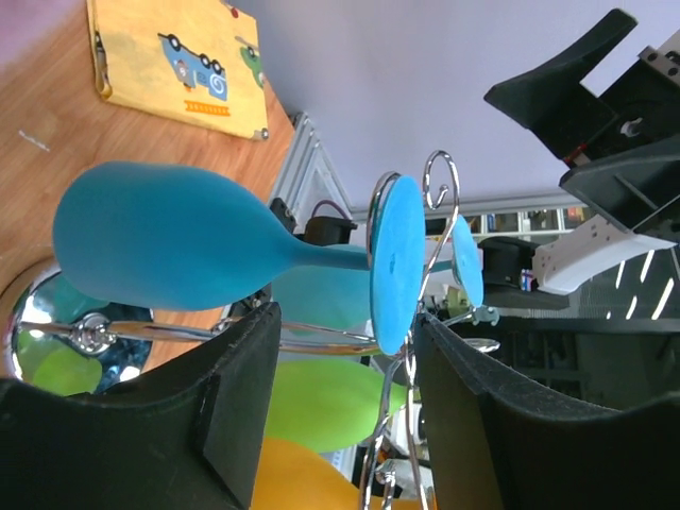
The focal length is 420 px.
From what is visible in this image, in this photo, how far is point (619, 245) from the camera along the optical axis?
1.534 ft

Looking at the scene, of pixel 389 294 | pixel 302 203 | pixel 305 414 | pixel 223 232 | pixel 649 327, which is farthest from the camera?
pixel 649 327

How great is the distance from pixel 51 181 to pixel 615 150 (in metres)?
0.48

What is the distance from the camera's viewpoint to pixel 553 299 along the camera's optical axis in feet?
1.93

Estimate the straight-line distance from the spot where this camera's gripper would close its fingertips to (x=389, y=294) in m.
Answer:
0.02

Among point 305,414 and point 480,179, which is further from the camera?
point 480,179

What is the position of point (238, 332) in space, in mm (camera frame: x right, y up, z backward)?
(-29, -19, -110)

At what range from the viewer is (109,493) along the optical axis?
0.05 meters

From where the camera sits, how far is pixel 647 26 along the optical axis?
564 millimetres

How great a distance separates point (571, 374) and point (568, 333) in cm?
43.8

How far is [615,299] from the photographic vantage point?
13.173ft

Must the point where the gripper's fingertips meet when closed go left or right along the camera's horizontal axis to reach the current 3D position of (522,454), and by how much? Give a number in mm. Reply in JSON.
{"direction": "right", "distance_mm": 24}

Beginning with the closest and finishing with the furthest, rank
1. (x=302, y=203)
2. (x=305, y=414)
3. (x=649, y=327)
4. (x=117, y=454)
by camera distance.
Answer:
(x=117, y=454) → (x=305, y=414) → (x=302, y=203) → (x=649, y=327)

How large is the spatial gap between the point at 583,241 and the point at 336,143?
525 mm

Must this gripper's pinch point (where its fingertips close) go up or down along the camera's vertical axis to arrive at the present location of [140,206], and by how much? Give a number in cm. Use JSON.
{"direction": "up", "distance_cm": 4.3}

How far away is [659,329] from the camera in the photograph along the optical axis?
3689 millimetres

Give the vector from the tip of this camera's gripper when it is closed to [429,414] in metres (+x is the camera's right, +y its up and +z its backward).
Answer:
(0.023, -0.023, 0.040)

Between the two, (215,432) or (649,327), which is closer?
(215,432)

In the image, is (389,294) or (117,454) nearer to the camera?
(117,454)

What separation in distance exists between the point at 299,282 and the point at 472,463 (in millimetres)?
303

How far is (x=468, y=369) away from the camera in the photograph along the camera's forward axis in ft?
0.29

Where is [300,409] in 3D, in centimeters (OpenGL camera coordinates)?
(-3.8, -12.3, -33.7)

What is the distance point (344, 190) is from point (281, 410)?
702mm

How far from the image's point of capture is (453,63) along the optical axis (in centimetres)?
66.9

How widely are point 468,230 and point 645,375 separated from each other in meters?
4.54

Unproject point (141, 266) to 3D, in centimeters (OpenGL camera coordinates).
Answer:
(-9.6, -0.3, -19.4)

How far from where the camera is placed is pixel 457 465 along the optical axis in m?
0.08
